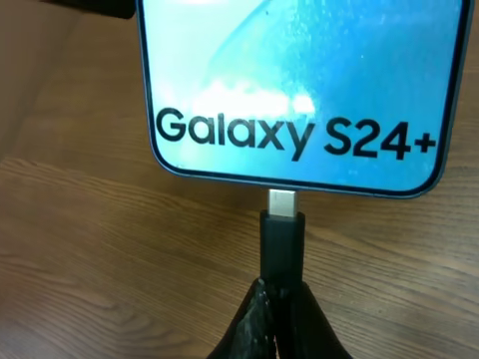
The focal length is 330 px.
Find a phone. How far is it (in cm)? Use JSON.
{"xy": [302, 88], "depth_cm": 7.1}
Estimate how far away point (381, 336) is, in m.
0.31
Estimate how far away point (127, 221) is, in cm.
47.9
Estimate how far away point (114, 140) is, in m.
0.56
